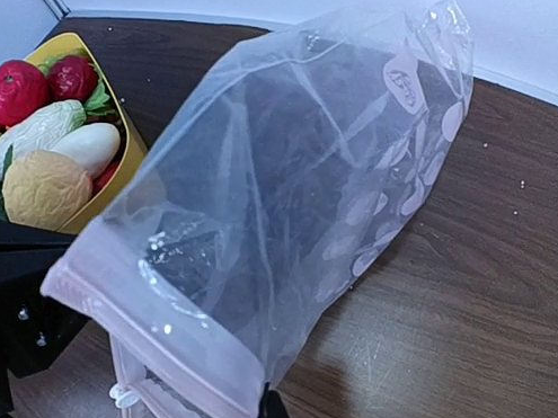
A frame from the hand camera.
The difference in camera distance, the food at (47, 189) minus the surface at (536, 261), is -5.1 cm.
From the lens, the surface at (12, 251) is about 13.4 cm away.
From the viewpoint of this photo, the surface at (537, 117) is 37.3 cm away.
